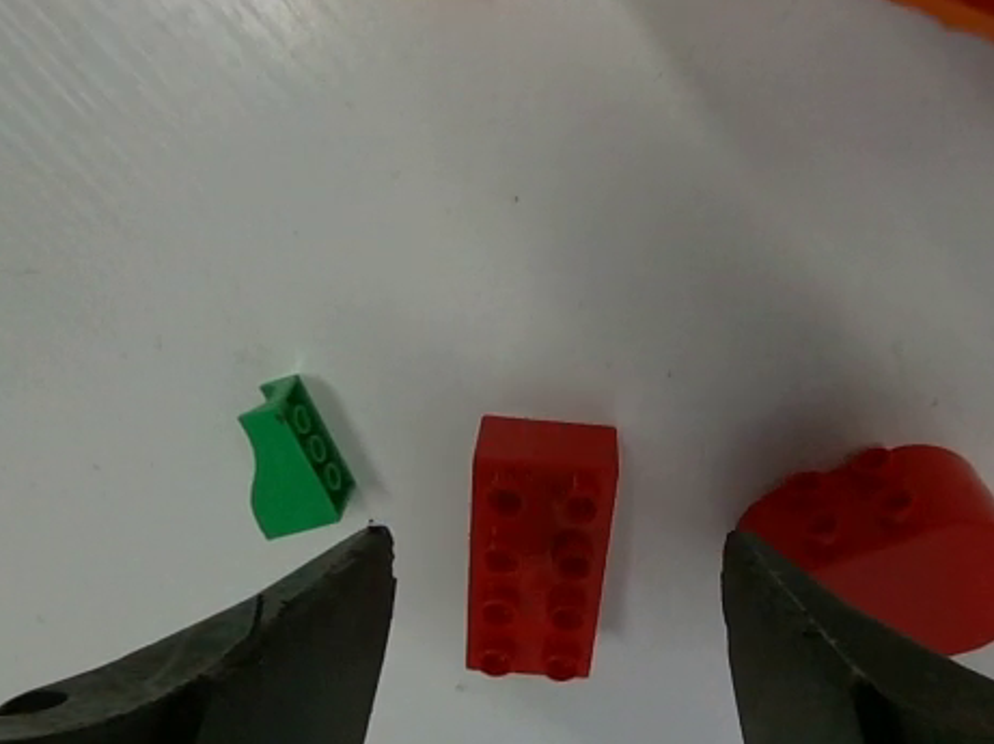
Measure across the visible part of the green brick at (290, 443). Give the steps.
Real size ≈ 3.5 cm
Edges: (274, 379), (312, 530)
Size in pixels = √((312 - 274)² + (530 - 379)²) = 156 px
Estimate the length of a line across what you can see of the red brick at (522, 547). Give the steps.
Real size ≈ 3.1 cm
Edges: (470, 544), (604, 554)
Size in pixels = √((604 - 470)² + (554 - 544)²) = 134 px
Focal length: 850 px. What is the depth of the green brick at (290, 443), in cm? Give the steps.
Depth = focal length × real size / size in pixels = 850 × 3.5 / 156 = 19.1 cm
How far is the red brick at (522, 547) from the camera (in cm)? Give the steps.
Depth = focal length × real size / size in pixels = 850 × 3.1 / 134 = 19.7 cm
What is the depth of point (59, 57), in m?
0.158
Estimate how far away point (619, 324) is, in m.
0.185
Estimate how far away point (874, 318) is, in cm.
18.4
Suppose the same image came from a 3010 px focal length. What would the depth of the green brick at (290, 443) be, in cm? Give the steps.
Depth = focal length × real size / size in pixels = 3010 × 3.5 / 156 = 67.5 cm
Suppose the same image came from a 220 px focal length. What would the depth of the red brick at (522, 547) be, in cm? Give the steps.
Depth = focal length × real size / size in pixels = 220 × 3.1 / 134 = 5.1 cm
